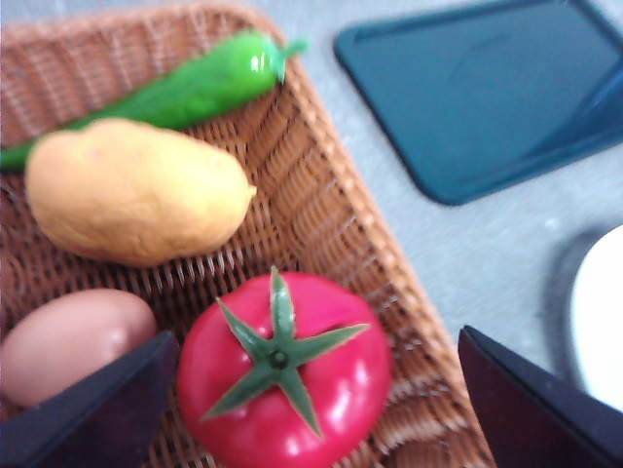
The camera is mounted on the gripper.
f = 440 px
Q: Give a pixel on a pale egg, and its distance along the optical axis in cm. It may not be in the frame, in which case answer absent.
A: <73, 339>, 17 centimetres
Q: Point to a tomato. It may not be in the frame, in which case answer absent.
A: <284, 370>
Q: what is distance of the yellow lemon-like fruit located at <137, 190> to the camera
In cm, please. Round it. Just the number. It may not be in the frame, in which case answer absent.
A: 18
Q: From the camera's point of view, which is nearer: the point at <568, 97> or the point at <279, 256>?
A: point at <279, 256>
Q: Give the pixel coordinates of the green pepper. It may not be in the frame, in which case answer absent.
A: <190, 90>
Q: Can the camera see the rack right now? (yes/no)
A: no
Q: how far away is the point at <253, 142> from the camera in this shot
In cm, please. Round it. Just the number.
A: 26
